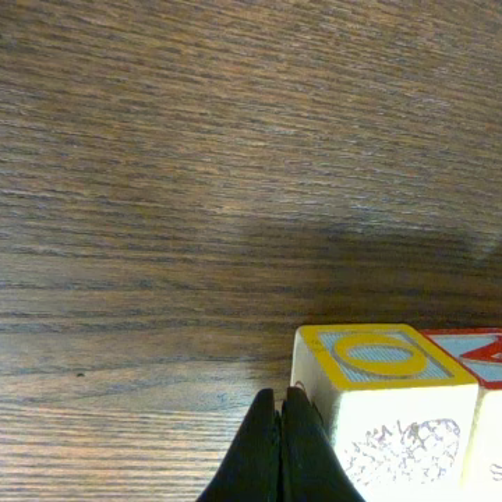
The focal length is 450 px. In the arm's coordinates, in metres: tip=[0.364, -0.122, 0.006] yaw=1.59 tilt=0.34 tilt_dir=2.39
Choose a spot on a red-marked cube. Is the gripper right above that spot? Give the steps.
Red-marked cube: at (494, 366)
Going straight down, the gripper lands at: (266, 376)
Gap right in the picture ≈ 0.045 m
Gap up in the picture ≈ 0.009 m
Picture right, in the arm's axes = (cos(yaw), sin(yaw)) = (cos(1.59), sin(1.59)) = (-0.019, 1.000)
Picture up, in the arm's axes = (-sin(yaw), cos(yaw)) = (-1.000, -0.019)
Move = gap right × picture right + gap up × picture up = 0.045 × (-0.019, 1.000) + 0.009 × (-1.000, -0.019) = (-0.010, 0.045) m
New position = tip + move = (0.364, -0.122) + (-0.010, 0.045) = (0.354, -0.077) m
Distance to move = √((-0.010)² + 0.045²) = 0.046 m
Lined up (within 0.02 m)? 0.046 ≥ 0.02, so no
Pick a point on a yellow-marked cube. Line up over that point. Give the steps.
Yellow-marked cube: at (375, 377)
Going straight down, the gripper lands at: (266, 376)
Gap right in the picture ≈ 0.015 m
Gap up in the picture ≈ 0.013 m
Picture right, in the arm's axes = (cos(yaw), sin(yaw)) = (cos(1.59), sin(1.59)) = (-0.019, 1.000)
Picture up, in the arm's axes = (-sin(yaw), cos(yaw)) = (-1.000, -0.019)
Move = gap right × picture right + gap up × picture up = 0.015 × (-0.019, 1.000) + 0.013 × (-1.000, -0.019) = (-0.013, 0.015) m
New position = tip + move = (0.364, -0.122) + (-0.013, 0.015) = (0.351, -0.107) m
Distance to move = √((-0.013)² + 0.015²) = 0.01985 m
Already lined up (within 0.02 m)? 0.01985 < 0.02, so yes
